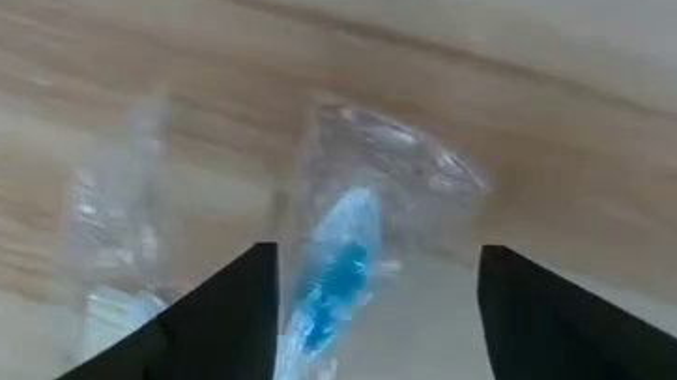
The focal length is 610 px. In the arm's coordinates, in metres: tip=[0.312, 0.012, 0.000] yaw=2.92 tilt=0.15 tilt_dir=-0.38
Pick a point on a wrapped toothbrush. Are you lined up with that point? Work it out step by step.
Wrapped toothbrush: at (335, 261)
Going straight down, the gripper lands at: (384, 232)
Gap right in the picture ≈ -0.011 m
Gap up in the picture ≈ -0.007 m
Picture right, in the arm's axes = (cos(yaw), sin(yaw)) = (cos(2.92), sin(2.92)) = (-0.976, 0.220)
Picture up, in the arm's axes = (-sin(yaw), cos(yaw)) = (-0.220, -0.976)
Move = gap right × picture right + gap up × picture up = -0.011 × (-0.976, 0.220) + (-0.007) × (-0.220, -0.976) = (0.012, 0.004) m
Target = tip + move = (0.312, 0.012) + (0.012, 0.004) = (0.324, 0.016) m
Length of the move = √(0.012² + 0.004²) = 0.013 m
Lined up (within 0.02 m)? 0.013 < 0.02, so yes
